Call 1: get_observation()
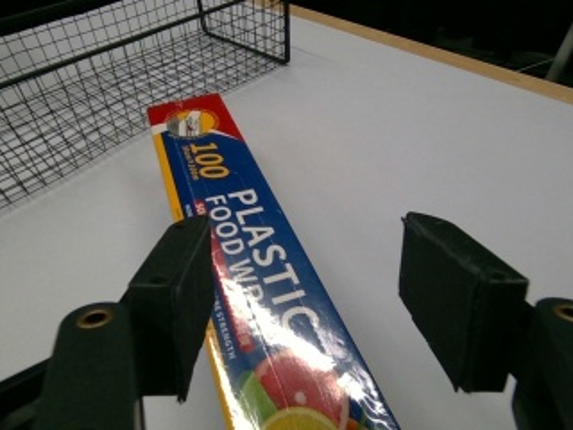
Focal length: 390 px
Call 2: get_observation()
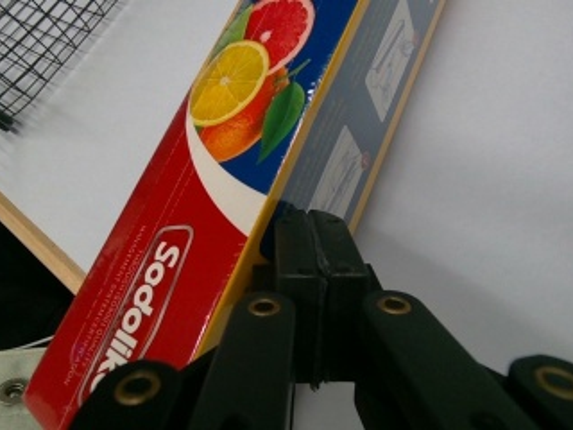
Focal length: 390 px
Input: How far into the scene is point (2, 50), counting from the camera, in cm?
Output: 23.9 cm
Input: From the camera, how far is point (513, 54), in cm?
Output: 16.7 cm
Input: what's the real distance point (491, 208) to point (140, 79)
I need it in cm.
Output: 18.1 cm
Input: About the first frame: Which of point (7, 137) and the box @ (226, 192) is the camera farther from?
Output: point (7, 137)
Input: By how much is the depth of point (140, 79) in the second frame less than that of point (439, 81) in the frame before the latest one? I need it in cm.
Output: 18.6 cm
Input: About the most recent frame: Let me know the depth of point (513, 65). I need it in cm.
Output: 16.6 cm
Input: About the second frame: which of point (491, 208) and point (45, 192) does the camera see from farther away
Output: point (45, 192)
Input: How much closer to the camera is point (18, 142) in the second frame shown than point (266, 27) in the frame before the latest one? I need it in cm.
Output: 27.2 cm
